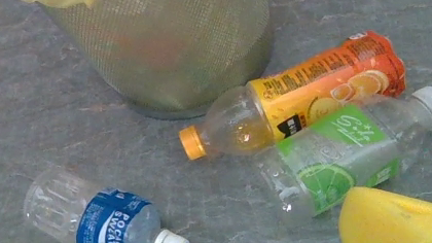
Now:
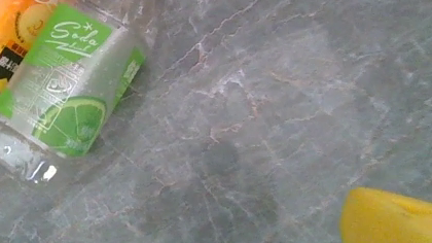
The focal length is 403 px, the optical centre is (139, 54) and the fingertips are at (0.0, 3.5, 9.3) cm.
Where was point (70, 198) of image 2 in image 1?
[287, 240]
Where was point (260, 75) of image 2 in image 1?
out of view
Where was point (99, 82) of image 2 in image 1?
[359, 166]
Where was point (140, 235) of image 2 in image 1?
out of view
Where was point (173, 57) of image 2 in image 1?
[420, 187]
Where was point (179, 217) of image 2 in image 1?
out of view
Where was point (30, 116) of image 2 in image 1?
[300, 162]
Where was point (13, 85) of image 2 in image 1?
[294, 139]
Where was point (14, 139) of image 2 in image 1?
[283, 170]
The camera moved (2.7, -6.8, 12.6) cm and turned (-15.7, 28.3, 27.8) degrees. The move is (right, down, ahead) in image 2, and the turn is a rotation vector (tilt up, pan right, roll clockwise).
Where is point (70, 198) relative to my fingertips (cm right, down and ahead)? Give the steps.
Same point in image 1: (287, 240)
Lens distortion: small
With the camera's turn undone = (287, 240) rotated by (15.7, -28.3, -27.8) degrees = (120, 79)
Disparity in y = 79 − 198 = -119 px
Pixels from centre = 79 − 54 = 25 px
Depth = (focal length × move down − pixels from centre × move ahead) / disparity = (403 × (-6.8) − 25 × 12.6) / (-119) = (-2740.4 − 315) / (-119) = -3055.4 / (-119) = 25.7 cm
Right of the camera = (x − centre x) × depth / focal length = (70 − 139) × 25.7 / 403 = -4.4 cm
Down from the camera = (y − centre y) × depth / focal length = (198 − 54) × 25.7 / 403 = 9.2 cm
Offset = (right, down, depth) − fingertips = (-4.4, 9.2, 25.7) − (0.0, 3.5, 9.3) = (-4.4, 5.7, 16.4) cm
Between the fingers? no
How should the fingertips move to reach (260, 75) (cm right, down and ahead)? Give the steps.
Same point in image 1: out of view, so can't triangulate
Depth ≈ 25.9 cm
Right of the camera = (x − centre x) × depth / focal length = (260 − 139) × 25.9 / 403 = 7.8 cm
Down from the camera = (y − centre y) × depth / focal length = (75 − 54) × 25.9 / 403 = 1.3 cm
Offset = (right, down, depth) − fingertips = (7.8, 1.3, 25.9) − (0.0, 3.5, 9.3) = (7.8, -2.2, 16.6) cm
Between the fingers? no
